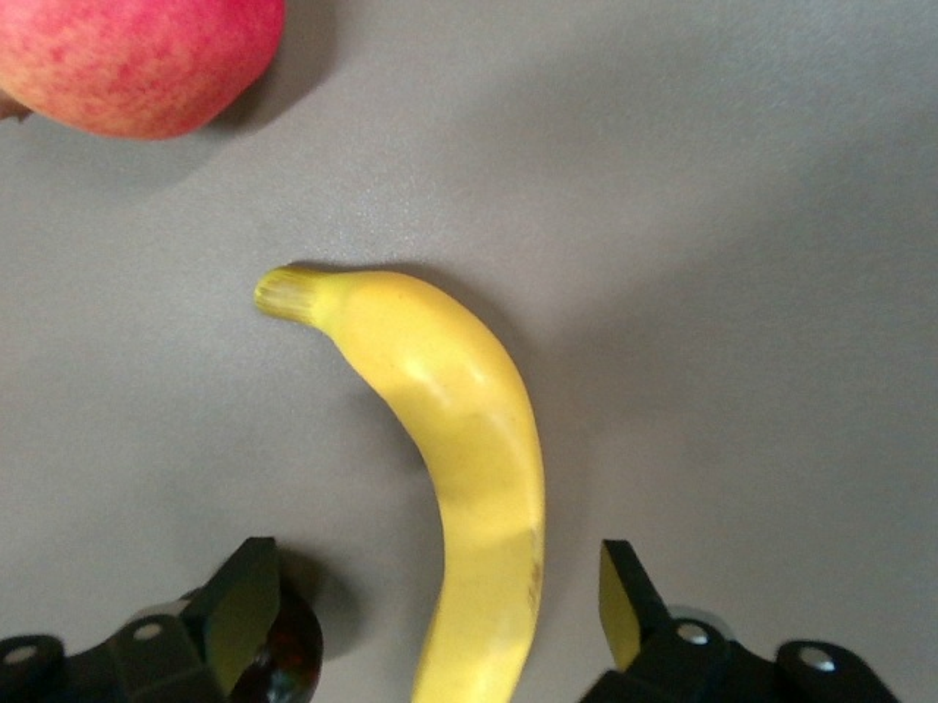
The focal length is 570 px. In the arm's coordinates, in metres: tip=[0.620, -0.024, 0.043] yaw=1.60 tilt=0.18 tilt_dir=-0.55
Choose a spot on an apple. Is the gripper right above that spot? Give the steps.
Apple: pixel (135, 69)
Going straight down, the gripper lands at: (444, 546)
Offset right in the picture ≈ -0.063 m
Offset up in the picture ≈ 0.134 m
Picture right, in the arm's axes = (cos(yaw), sin(yaw)) = (cos(1.60), sin(1.60)) = (-0.029, 1.000)
Picture up, in the arm's axes = (-sin(yaw), cos(yaw)) = (-1.000, -0.029)
Move = offset right * picture right + offset up * picture up = -0.063 * (-0.029, 1.000) + 0.134 * (-1.000, -0.029) = (-0.132, -0.067) m
New position = tip + move = (0.620, -0.024) + (-0.132, -0.067) = (0.488, -0.091) m
Distance to move = sqrt((-0.132)^2 + (-0.067)^2) = 0.148 m
Lined up (within 0.02 m)? 0.148 >= 0.02, so no
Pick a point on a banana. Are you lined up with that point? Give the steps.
Banana: pixel (421, 350)
Going straight down, the gripper lands at: (444, 546)
Offset right in the picture ≈ -0.005 m
Offset up in the picture ≈ 0.063 m
Picture right, in the arm's axes = (cos(yaw), sin(yaw)) = (cos(1.60), sin(1.60)) = (-0.029, 1.000)
Picture up, in the arm's axes = (-sin(yaw), cos(yaw)) = (-1.000, -0.029)
Move = offset right * picture right + offset up * picture up = -0.005 * (-0.029, 1.000) + 0.063 * (-1.000, -0.029) = (-0.063, -0.007) m
New position = tip + move = (0.620, -0.024) + (-0.063, -0.007) = (0.557, -0.031) m
Distance to move = sqrt((-0.063)^2 + (-0.007)^2) = 0.063 m
Lined up (within 0.02 m)? 0.063 >= 0.02, so no
